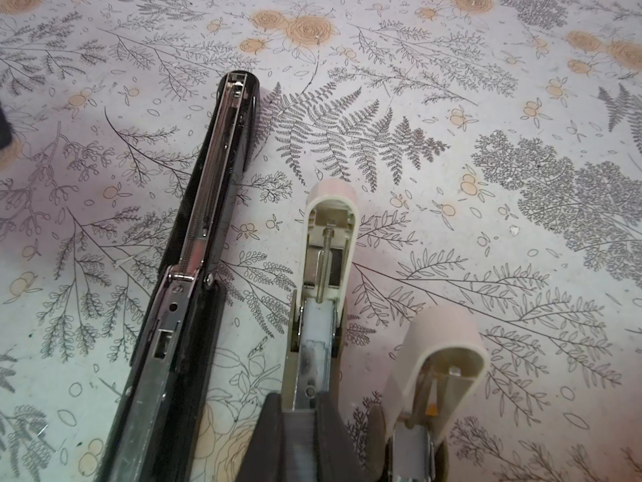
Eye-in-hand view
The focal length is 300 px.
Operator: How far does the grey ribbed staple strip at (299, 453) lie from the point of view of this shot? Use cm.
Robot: 8.3 cm or so.
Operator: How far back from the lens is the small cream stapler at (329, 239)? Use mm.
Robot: Roughly 120 mm from the viewpoint.
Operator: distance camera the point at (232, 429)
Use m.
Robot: About 0.139 m from the camera.
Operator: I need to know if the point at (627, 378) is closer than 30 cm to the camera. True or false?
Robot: True.
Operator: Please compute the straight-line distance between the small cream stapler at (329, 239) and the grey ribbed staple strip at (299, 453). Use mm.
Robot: I'd say 68 mm.
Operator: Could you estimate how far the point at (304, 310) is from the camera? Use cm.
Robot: Maybe 14.1 cm.
